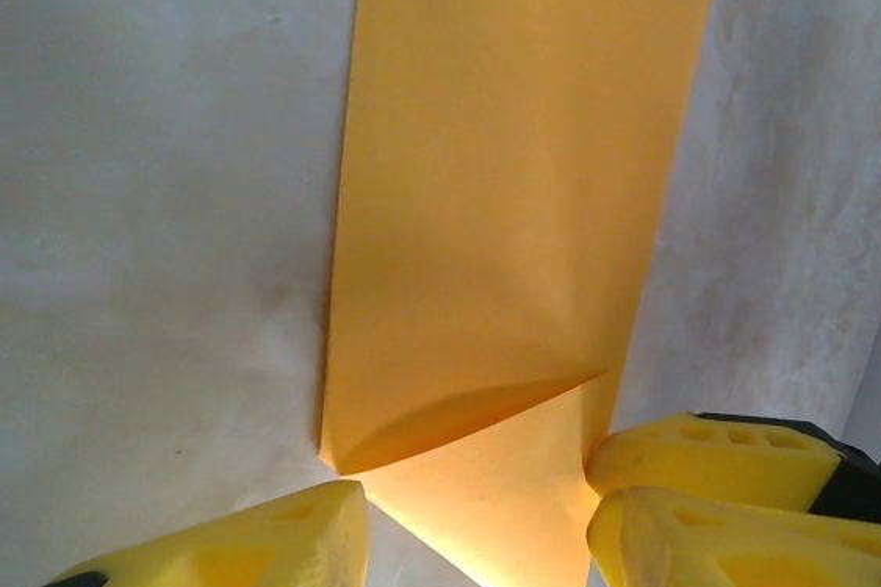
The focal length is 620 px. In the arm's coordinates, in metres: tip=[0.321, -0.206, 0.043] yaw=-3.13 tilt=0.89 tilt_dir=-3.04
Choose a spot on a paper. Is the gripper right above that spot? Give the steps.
Paper: pixel (526, 49)
Spot straight below the gripper: (373, 442)
Error right in the image ≈ 0.042 m
Error up in the image ≈ 0.067 m
Image right, in the arm's axes = (cos(yaw), sin(yaw)) = (cos(-3.13), sin(-3.13)) = (-1.000, -0.012)
Image up, in the arm's axes = (-sin(yaw), cos(yaw)) = (0.012, -1.000)
Move = error right × image right + error up × image up = 0.042 × (-1.000, -0.012) + 0.067 × (0.012, -1.000) = (-0.041, -0.068) m
Goal = tip + move = (0.321, -0.206) + (-0.041, -0.068) = (0.280, -0.274) m
Length of the move = √((-0.041)² + (-0.068)²) = 0.079 m
Lined up (within 0.02 m)? 0.079 ≥ 0.02, so no
